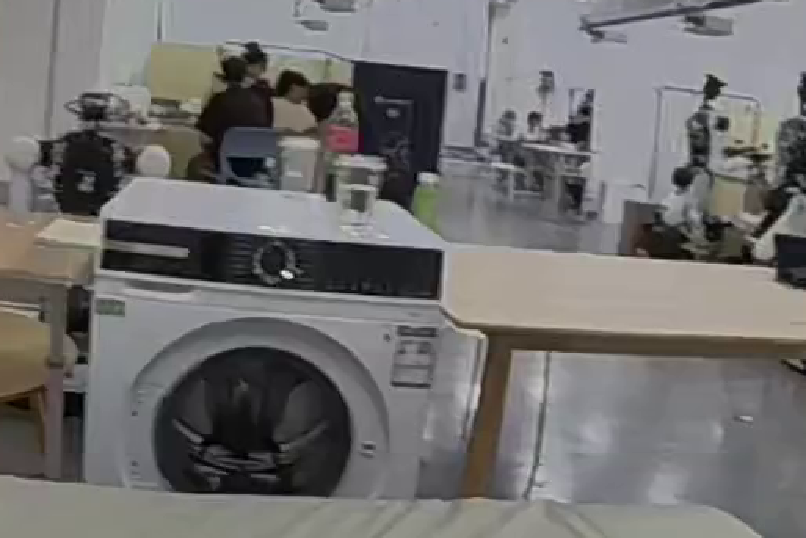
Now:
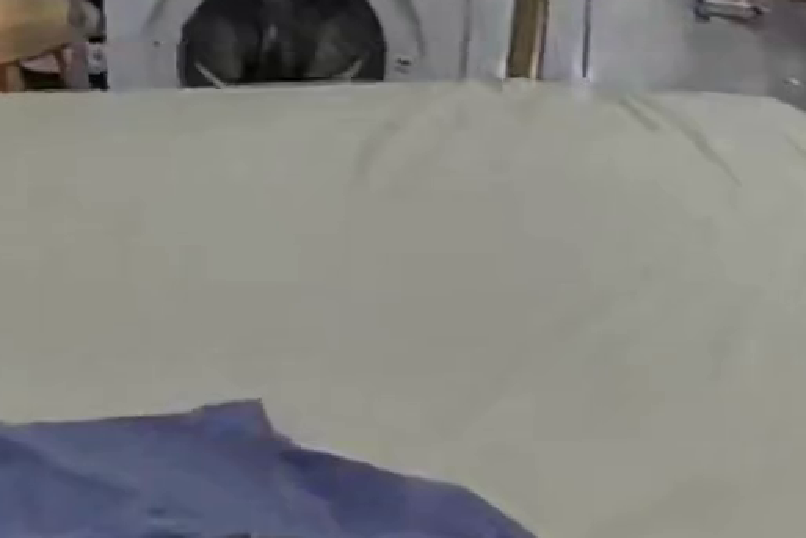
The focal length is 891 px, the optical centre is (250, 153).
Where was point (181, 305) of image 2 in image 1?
out of view
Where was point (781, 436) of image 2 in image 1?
out of view
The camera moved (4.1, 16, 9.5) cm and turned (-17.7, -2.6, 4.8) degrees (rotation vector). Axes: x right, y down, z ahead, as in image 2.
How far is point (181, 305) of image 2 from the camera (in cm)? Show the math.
Same point in image 1: out of view, so can't triangulate
Depth ~ 58.4 cm
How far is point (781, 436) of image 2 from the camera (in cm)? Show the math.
Same point in image 1: out of view, so can't triangulate
Depth ~ 43.7 cm
